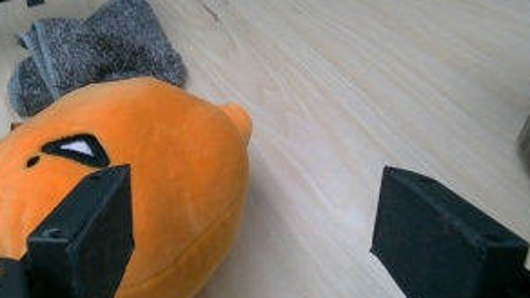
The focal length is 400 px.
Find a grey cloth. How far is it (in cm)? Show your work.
Position in the image: (109, 48)
Edges: (16, 67), (168, 38)
Size in pixels = √((168 - 16)² + (67 - 38)²) = 155 px
Actual size ≈ 13.9 cm
Distance = focal length · actual size / size in pixels = 400 · 13.9 / 155 = 35.9 cm
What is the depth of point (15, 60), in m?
0.404
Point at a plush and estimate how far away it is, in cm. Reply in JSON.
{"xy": [131, 120], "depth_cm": 16.7}
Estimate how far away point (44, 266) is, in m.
0.066
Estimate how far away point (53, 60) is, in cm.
31.9
